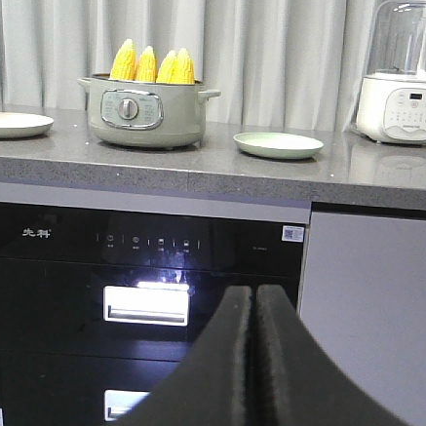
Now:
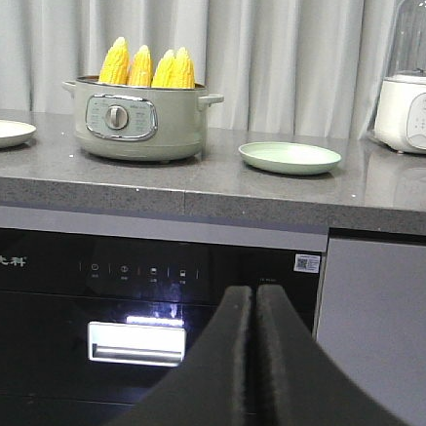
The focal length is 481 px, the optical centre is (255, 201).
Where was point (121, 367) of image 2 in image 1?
[132, 327]
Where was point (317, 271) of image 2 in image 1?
[301, 240]
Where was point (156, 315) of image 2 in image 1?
[163, 280]
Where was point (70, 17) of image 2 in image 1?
[79, 20]
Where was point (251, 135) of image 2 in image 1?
[245, 128]
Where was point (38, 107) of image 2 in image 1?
[49, 103]
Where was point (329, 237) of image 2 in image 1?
[312, 210]
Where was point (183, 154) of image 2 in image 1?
[185, 142]
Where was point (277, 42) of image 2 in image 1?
[268, 43]
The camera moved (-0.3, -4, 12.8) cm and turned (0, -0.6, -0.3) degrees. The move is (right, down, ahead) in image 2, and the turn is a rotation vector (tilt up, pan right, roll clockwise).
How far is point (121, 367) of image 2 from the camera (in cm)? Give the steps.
Same point in image 1: (132, 327)
Lens distortion: small
With the camera's turn undone = (132, 327) rotated by (0, 0.6, 0.3) degrees = (137, 326)
Disparity in y = 326 − 367 = -41 px
Pixels from centre = 326 − 201 = 125 px
Depth = (focal length × move down − pixels from centre × move ahead) ÷ disparity = (481 × (-4) − 125 × 12.8) ÷ (-41) = (-1924 − 1600) ÷ (-41) = -3524 ÷ (-41) = 86.0 cm
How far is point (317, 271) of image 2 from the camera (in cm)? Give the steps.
Same point in image 1: (301, 240)
Lens distortion: small
With the camera's turn undone = (301, 240) rotated by (0, 0.6, 0.3) degrees = (306, 240)
Disparity in y = 240 − 271 = -31 px
Pixels from centre = 240 − 201 = 39 px
Depth = (focal length × move down − pixels from centre × move ahead) ÷ disparity = (481 × (-4) − 39 × 12.8) ÷ (-31) = (-1924 − 499.2) ÷ (-31) = -2423.2 ÷ (-31) = 78.2 cm
